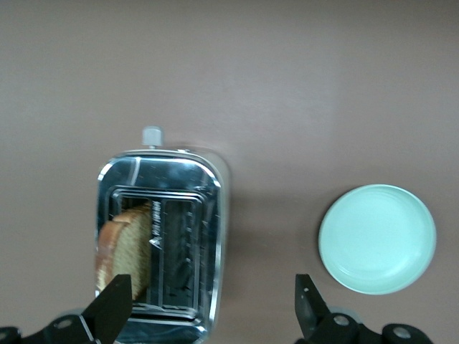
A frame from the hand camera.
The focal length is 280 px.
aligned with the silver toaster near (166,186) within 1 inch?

no

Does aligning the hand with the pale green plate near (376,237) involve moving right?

yes

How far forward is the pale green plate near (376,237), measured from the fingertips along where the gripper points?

13.1 inches

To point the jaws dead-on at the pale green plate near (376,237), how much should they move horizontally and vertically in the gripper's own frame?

10.8 inches to the right, then 3.2 inches down

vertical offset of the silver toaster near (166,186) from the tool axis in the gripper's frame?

1.4 inches up

